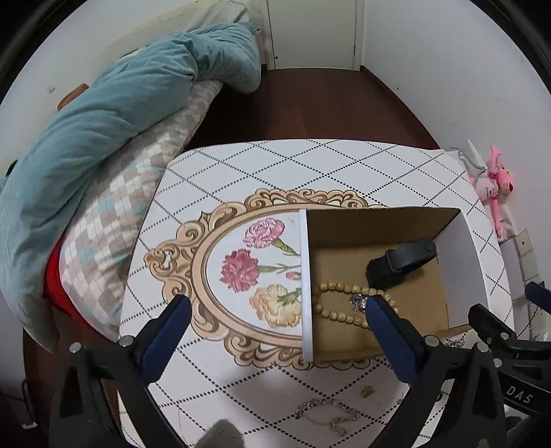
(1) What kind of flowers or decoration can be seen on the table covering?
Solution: It has pink, red and yellowish flowers inside an ornate brown and gold border.
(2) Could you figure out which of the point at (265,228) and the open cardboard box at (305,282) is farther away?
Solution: The point at (265,228)
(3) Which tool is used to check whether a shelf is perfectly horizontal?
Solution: A spirit level
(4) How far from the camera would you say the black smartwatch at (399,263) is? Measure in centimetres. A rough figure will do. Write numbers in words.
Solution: Sixteen centimetres
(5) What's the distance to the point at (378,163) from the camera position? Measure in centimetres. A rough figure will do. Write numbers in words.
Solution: Twenty-nine centimetres
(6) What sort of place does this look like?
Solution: It looks like a room in a home, with a dark floor and pale walls.
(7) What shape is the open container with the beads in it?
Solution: Rectangular
